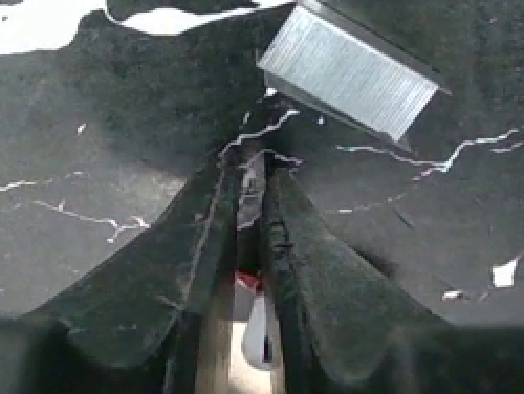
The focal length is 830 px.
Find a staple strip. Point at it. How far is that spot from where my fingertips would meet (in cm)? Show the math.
Where the fingertips would meet: at (247, 187), depth ~ 14.9 cm
Staple strip: at (348, 74), depth ~ 13.9 cm
Forward = object depth - fingertip depth = 13.9 - 14.9 = -1.0 cm
Right of the fingertips ~ 1.7 cm
Down from the fingertips ~ -2.0 cm
Distance = sqrt(forward**2 + right**2 + down**2) = sqrt((-1.0)**2 + 1.7**2 + (-2.0)**2) = 2.8 cm
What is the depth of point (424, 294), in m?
0.162
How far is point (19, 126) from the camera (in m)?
0.145
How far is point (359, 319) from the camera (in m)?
0.080
